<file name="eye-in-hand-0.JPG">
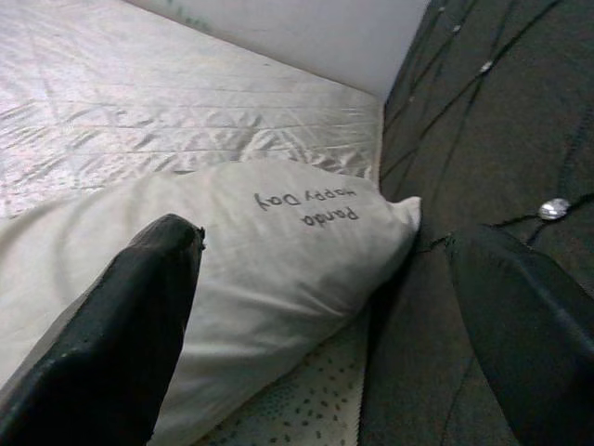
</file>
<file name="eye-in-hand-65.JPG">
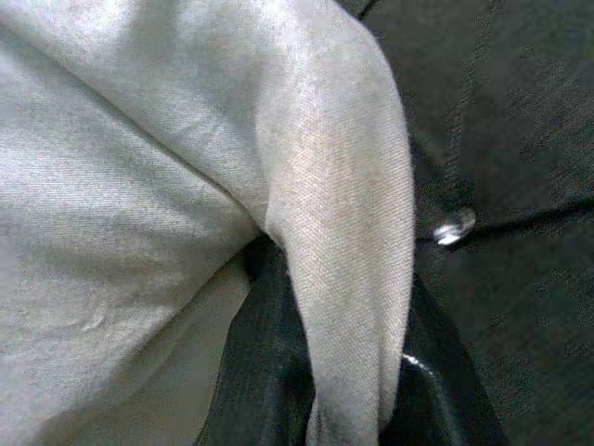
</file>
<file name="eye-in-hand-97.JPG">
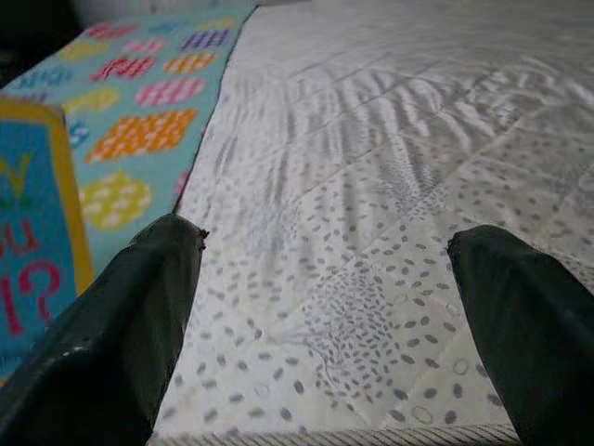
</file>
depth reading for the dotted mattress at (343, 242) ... 0.325 m.
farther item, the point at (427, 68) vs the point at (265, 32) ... The point at (265, 32).
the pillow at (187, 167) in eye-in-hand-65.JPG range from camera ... 0.078 m.
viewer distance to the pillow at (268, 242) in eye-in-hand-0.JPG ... 0.399 m.
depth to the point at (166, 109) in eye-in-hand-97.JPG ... 0.616 m.
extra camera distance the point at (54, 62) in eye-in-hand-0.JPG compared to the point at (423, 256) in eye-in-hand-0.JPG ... 0.422 m.
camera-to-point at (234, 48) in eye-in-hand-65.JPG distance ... 0.066 m.
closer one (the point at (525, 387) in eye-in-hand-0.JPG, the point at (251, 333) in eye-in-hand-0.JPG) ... The point at (525, 387) in eye-in-hand-0.JPG.
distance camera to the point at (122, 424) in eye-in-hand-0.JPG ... 0.062 m.
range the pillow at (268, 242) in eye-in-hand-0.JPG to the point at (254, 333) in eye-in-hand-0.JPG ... 0.096 m.
